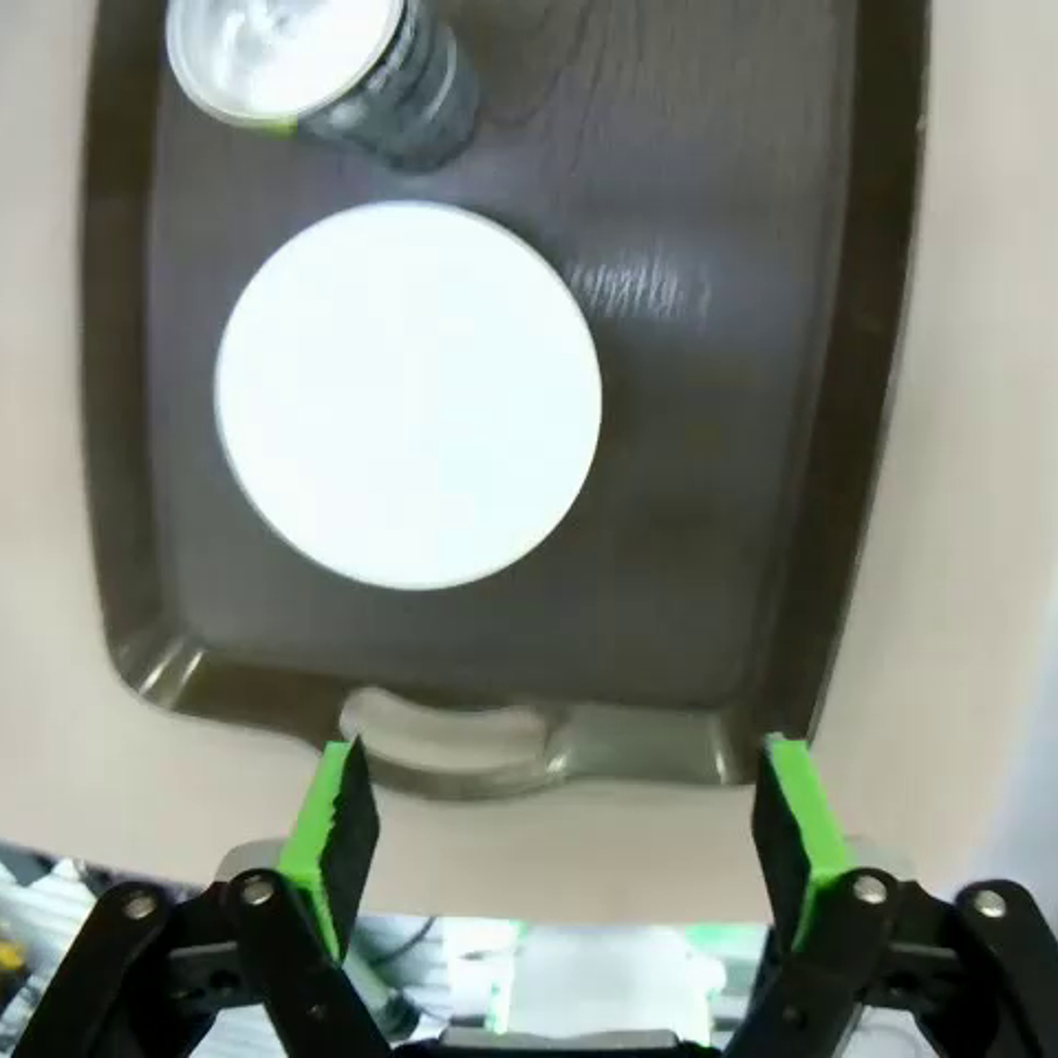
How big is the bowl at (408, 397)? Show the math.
Actual size ≈ 11.3 cm
Opposite edges: (407, 201), (407, 589)
Size in the image = 589 - 201 = 388 px
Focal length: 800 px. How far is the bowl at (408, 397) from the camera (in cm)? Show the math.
Distance from the camera = focal length · actual size / size in the image = 800 · 11.3 / 388 = 23.3 cm
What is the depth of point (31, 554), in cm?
31.6
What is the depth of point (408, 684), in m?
0.321
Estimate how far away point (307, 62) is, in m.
0.134
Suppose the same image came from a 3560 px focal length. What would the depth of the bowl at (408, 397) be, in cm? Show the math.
Distance from the camera = focal length · actual size / size in the image = 3560 · 11.3 / 388 = 103.7 cm
